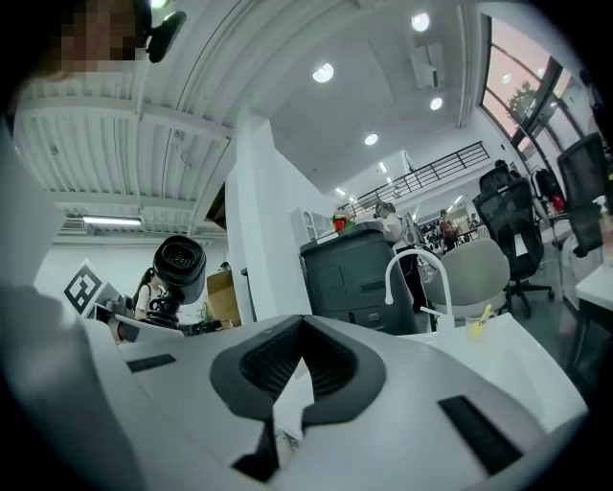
Depth estimate for pixel (198, 190), please. Give it in m.
Answer:
2.06 meters.
Depth estimate for pixel (310, 268), please. Give it in m.
Answer:
0.91 meters.
Depth estimate for pixel (356, 268), please. Give it in m.
Answer:
0.73 meters.
Depth estimate for pixel (325, 185), please. Give it in m.
Answer:
6.48 meters.
Depth estimate for pixel (280, 267), please. Give it in m.
Answer:
0.75 meters.
Depth estimate for pixel (374, 144), please. Give it in m.
Answer:
4.74 meters.
Find the real distance, not the image one, between pixel (217, 266) and pixel (356, 268). Give it in m.
Answer:
4.29 meters.
Is pixel (217, 266) at less than 6 meters from the camera? (yes/no)
Answer:
Yes.
